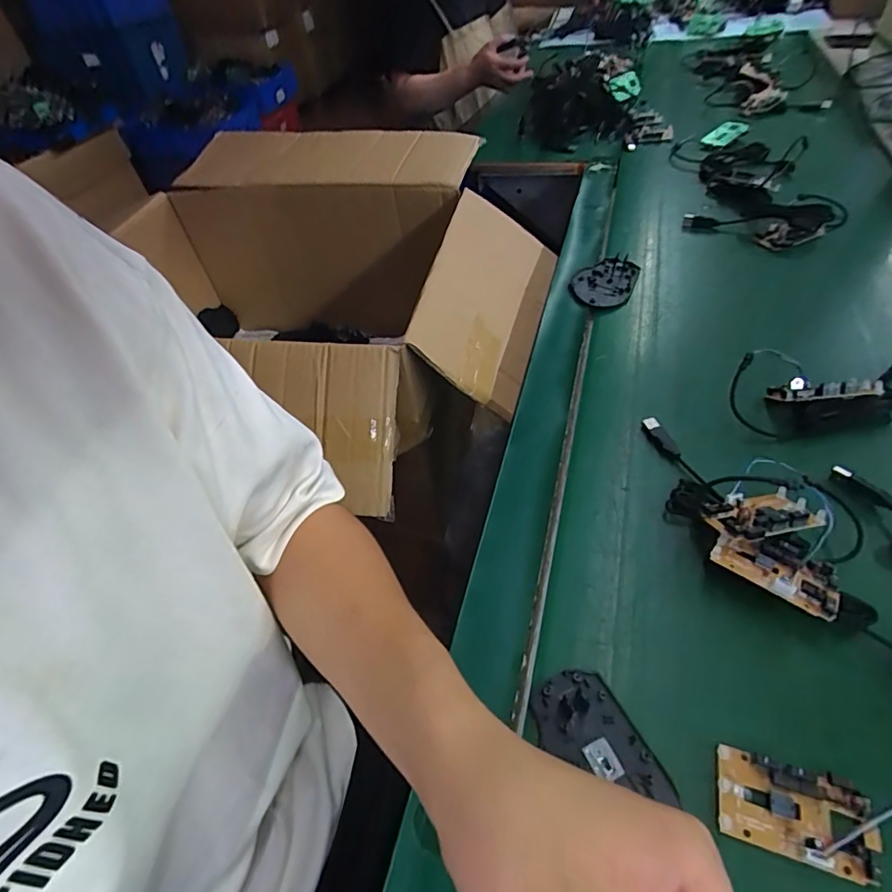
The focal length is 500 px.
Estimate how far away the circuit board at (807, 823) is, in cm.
27.9
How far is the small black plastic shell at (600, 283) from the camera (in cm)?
62.5
